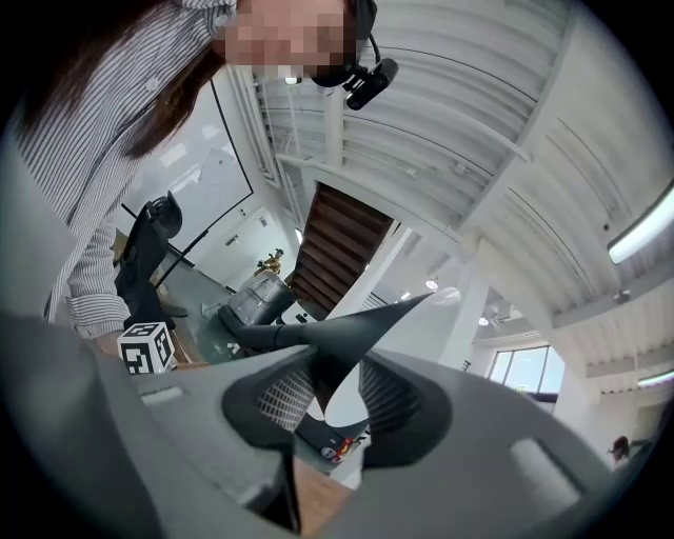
Given 1.5 m, is point (353, 218) nearer the camera than that?

No

Estimate the distance from the camera to point (302, 181). [m]

2.37 m

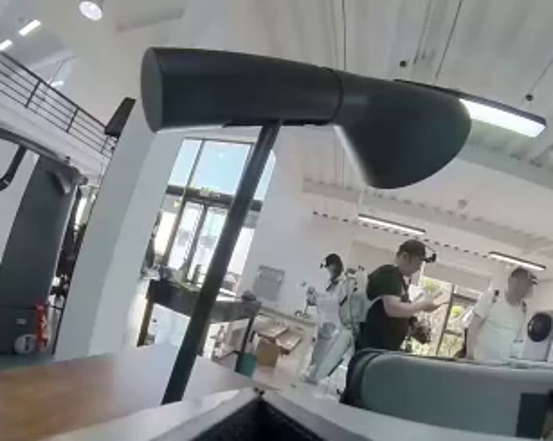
Given 4.2 m, is point (204, 162) nearer the camera than that?

No

Estimate the distance from the camera to point (388, 207). [m]

4.31 m

